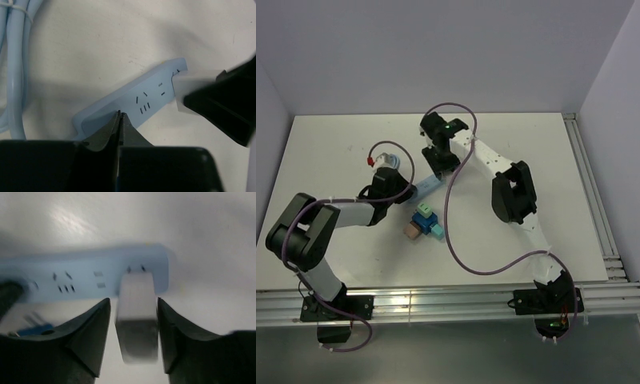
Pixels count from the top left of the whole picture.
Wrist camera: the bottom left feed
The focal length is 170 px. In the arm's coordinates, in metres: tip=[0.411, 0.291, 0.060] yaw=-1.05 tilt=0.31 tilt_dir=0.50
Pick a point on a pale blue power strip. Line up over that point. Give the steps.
Pale blue power strip: pixel (85, 275)
Going straight down, the gripper lands at: (133, 302)
Gap right in the image ≈ -0.043 m
Gap up in the image ≈ 0.019 m
Image right, in the arm's axes = (cos(yaw), sin(yaw)) = (cos(-1.05), sin(-1.05)) = (0.498, -0.867)
Image up, in the arm's axes = (-sin(yaw), cos(yaw)) = (0.867, 0.498)
Move = gap right · image right + gap up · image up = -0.043 · (0.498, -0.867) + 0.019 · (0.867, 0.498) = (-0.005, 0.047) m
New position = tip + move = (0.411, 0.291) + (-0.005, 0.047) = (0.406, 0.338) m
Length of the move = √((-0.005)² + 0.047²) = 0.047 m
Lined up already (within 0.02 m)? 0.047 ≥ 0.02, so no
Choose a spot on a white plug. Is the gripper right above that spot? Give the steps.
White plug: pixel (135, 307)
Going straight down, the gripper lands at: (133, 302)
Gap right in the image ≈ 0.004 m
Gap up in the image ≈ 0.023 m, ignoring height (the point only appears below the landing spot because of the viewpoint)
Image right, in the arm's axes = (cos(yaw), sin(yaw)) = (cos(-1.05), sin(-1.05)) = (0.498, -0.867)
Image up, in the arm's axes = (-sin(yaw), cos(yaw)) = (0.867, 0.498)
Move = gap right · image right + gap up · image up = 0.004 · (0.498, -0.867) + 0.023 · (0.867, 0.498) = (0.022, 0.008) m
New position = tip + move = (0.411, 0.291) + (0.022, 0.008) = (0.433, 0.299) m
Length of the move = √(0.022² + 0.008²) = 0.023 m
Lined up (within 0.02 m)? 0.023 ≥ 0.02, so no
